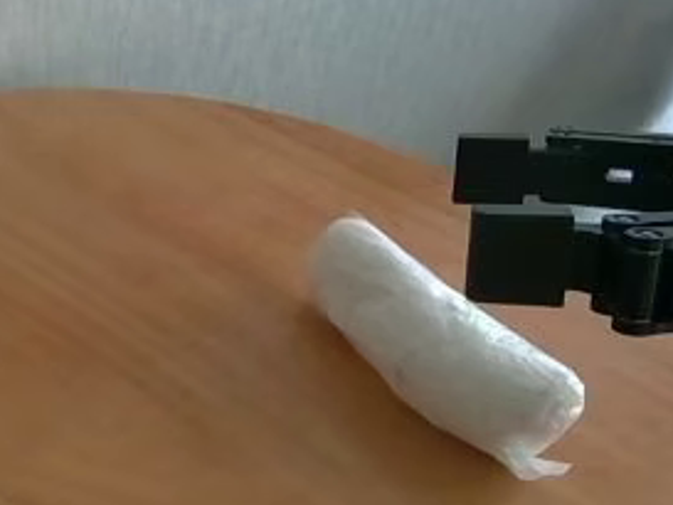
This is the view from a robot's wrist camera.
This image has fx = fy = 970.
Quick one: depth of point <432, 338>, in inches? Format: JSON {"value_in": 15.0}
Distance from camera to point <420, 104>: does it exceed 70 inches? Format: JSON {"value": false}
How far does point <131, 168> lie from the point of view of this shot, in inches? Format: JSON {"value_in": 19.4}
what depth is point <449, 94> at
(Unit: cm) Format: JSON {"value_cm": 94.1}
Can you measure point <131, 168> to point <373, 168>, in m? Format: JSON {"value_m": 0.129}
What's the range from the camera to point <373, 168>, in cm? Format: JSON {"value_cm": 53.4}
